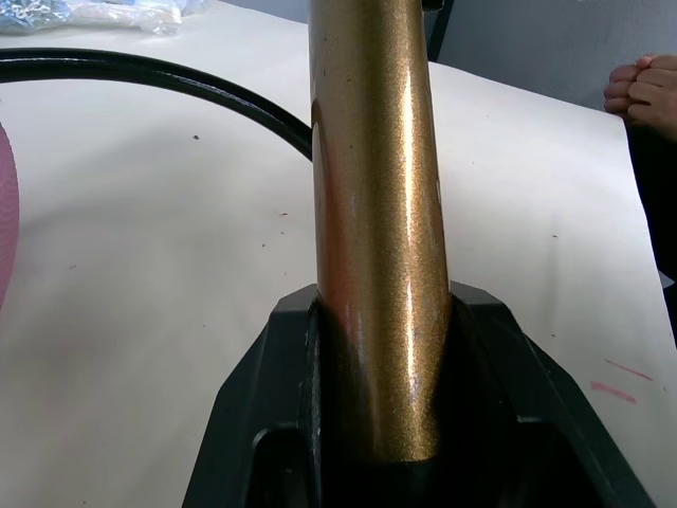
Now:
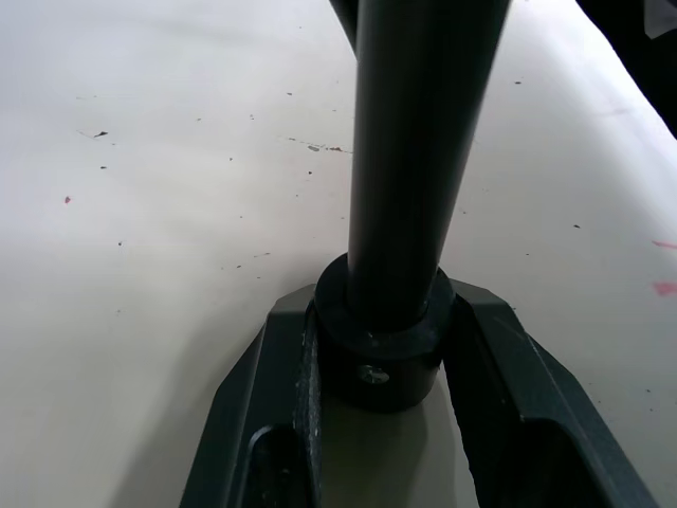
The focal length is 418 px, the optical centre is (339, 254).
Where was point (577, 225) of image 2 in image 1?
[548, 340]
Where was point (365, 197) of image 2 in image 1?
on the gripper
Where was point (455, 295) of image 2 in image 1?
on the gripper
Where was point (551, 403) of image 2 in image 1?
on the gripper
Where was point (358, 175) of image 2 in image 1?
on the gripper
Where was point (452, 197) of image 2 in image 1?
on the gripper
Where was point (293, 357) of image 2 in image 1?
on the gripper
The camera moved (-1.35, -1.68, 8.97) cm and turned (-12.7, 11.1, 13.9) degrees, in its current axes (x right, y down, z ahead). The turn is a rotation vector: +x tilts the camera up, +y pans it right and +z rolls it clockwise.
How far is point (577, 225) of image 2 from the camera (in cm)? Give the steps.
Same point in image 1: (548, 340)
Lens distortion: small
Corrected for the turn = (548, 340) rotated by (12.7, -11.1, -13.9) degrees = (456, 205)
Shift in x = 456 - 577 = -121 px
Pixels from centre = 456 - 339 = 117 px
Depth = (focal length · move right - pixels from centre · move ahead) / shift = (418 · (-1.35) - 117 · 8.97) / (-121) = (-564.3 - 1049.49) / (-121) = -1613.79 / (-121) = 13.3 cm
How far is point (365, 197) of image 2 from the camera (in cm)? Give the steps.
Same point in image 1: it moves with the camera, so can't triangulate
Estimated depth ≈ 6.1 cm
